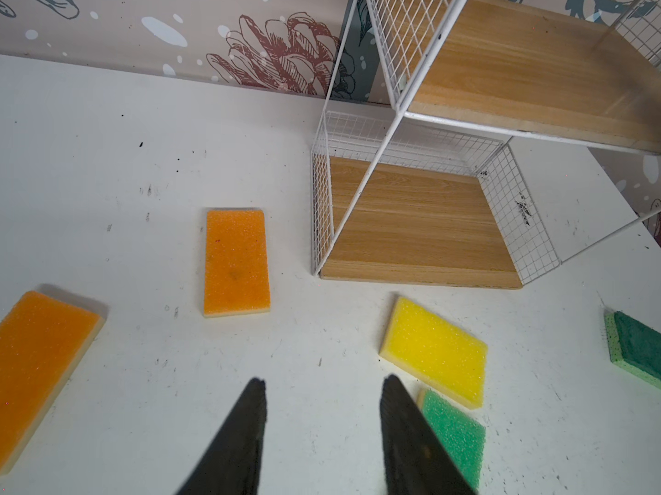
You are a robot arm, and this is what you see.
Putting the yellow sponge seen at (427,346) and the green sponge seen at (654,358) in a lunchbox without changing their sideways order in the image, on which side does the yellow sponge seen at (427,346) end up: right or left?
Left.
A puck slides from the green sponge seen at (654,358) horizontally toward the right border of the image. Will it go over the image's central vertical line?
No.
